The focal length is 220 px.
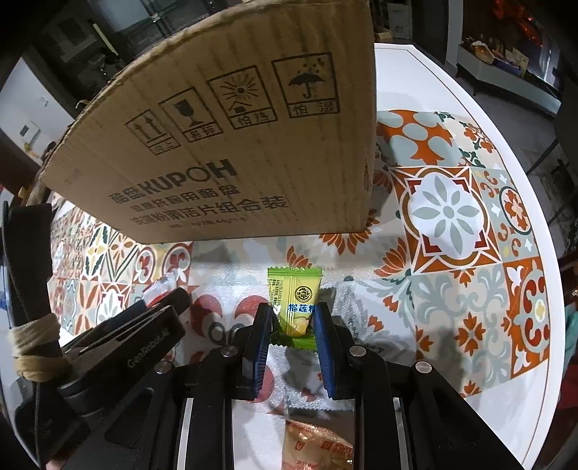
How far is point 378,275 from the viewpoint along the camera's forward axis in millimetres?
147

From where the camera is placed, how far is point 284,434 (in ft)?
0.36

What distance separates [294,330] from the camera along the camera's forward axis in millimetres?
113

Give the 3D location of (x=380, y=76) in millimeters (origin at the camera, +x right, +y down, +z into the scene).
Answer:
(129, -252, 234)

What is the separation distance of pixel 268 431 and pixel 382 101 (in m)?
0.35

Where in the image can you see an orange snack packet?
(318, 444)

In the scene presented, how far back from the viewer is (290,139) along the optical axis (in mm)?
77

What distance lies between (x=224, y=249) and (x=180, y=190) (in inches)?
3.20

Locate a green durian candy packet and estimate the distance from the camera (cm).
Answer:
(294,293), 11.9 cm

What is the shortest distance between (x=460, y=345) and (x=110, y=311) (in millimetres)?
353

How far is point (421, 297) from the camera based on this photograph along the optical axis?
133 mm

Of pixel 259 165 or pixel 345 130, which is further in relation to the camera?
pixel 259 165

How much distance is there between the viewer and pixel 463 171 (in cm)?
15.5

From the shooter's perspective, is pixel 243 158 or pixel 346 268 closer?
pixel 243 158

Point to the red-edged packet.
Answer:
(161, 287)

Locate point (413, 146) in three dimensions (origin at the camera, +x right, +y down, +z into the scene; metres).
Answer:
(0.118, -0.100, 0.177)

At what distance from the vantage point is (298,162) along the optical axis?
9.0cm

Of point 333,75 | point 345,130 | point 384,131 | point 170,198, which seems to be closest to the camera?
point 333,75

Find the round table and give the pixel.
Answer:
[469, 119]

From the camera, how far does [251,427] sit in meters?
0.13
